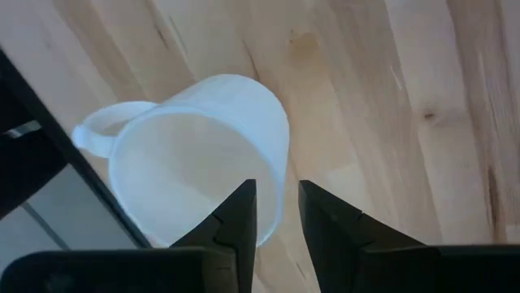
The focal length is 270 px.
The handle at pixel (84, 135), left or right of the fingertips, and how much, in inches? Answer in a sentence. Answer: Lining my fingers up with the handle at pixel (84, 135) takes a sideways move of 4.0 in left.
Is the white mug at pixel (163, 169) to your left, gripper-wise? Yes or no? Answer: yes
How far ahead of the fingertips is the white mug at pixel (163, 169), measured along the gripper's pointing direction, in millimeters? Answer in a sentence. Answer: The fingertips would draw level with the white mug at pixel (163, 169) after a forward move of 41 mm.
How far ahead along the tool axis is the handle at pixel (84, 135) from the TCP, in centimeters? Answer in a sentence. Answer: Counting only the direction the gripper points, the handle at pixel (84, 135) is ahead of the jaw tips by 3.4 cm.
